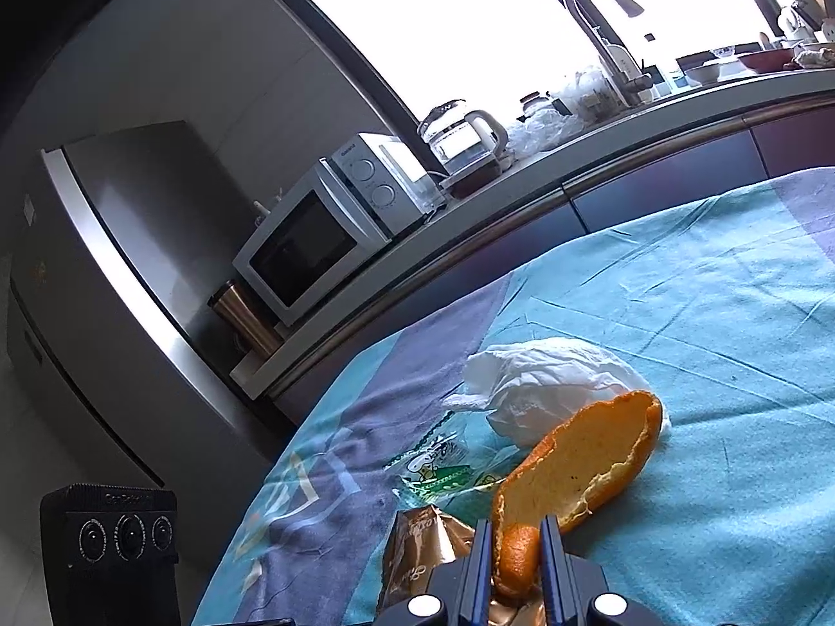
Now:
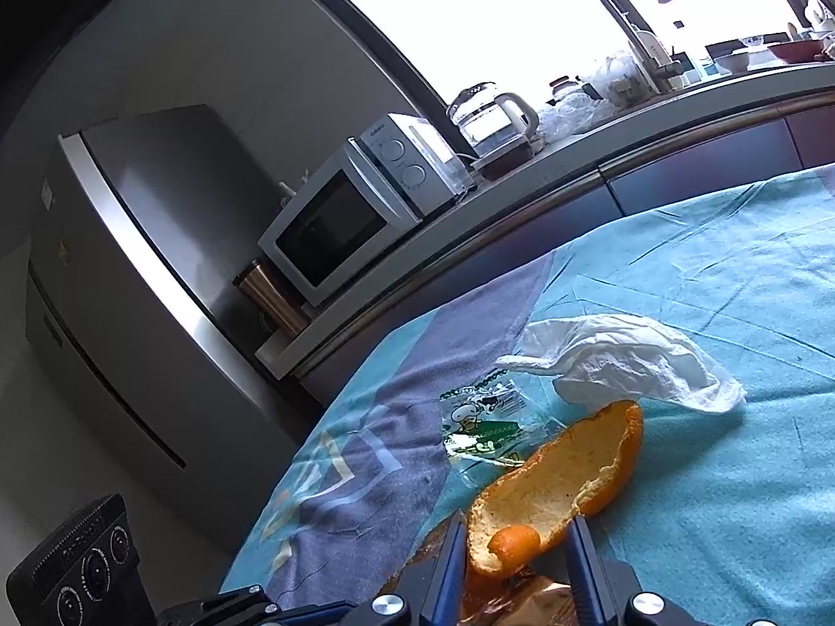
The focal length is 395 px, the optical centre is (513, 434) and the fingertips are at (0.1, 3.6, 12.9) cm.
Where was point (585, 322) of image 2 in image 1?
[512, 360]
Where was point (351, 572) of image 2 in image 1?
[314, 590]
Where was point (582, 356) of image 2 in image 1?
[509, 397]
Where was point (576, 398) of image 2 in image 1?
[509, 435]
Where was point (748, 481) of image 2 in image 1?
[670, 504]
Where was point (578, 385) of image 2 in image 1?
[507, 427]
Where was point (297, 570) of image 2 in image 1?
[266, 588]
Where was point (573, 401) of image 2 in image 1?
[507, 437]
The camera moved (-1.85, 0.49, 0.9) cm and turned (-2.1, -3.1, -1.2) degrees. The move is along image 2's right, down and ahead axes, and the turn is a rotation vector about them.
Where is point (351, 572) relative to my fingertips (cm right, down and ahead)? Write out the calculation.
Same point in image 1: (314, 590)
Lens distortion: too large to triangulate
Estimated depth ≈ 20.5 cm
Right of the camera ≈ -9.3 cm
Down from the camera ≈ 7.9 cm
Offset = (right, down, depth) − fingertips = (-9.3, 7.9, 20.5) − (0.1, 3.6, 12.9) = (-9.4, 4.3, 7.6) cm
Between the fingers? no
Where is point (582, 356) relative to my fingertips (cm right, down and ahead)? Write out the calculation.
Same point in image 1: (509, 397)
Lens distortion: small
Without the rotation = (509, 397) rotated by (2.1, 3.1, 1.2) degrees = (531, 382)
Disparity in x = 531 − 582 = -51 px
Pixels from centre = 531 − 513 = 18 px
Depth = (focal length × move right − pixels from centre × move ahead) / disparity = (395 × (-1.85) − 18 × 0.9) / (-51) = (-730.75 − 16.2) / (-51) = -746.95 / (-51) = 14.6 cm
Right of the camera = (x − centre x) × depth / focal length = (582 − 513) × 14.6 / 395 = 2.6 cm
Down from the camera = (y − centre y) × depth / focal length = (356 − 434) × 14.6 / 395 = -2.9 cm
Offset = (right, down, depth) − fingertips = (2.6, -2.9, 14.6) − (0.1, 3.6, 12.9) = (2.5, -6.5, 1.7) cm
Between the fingers? no
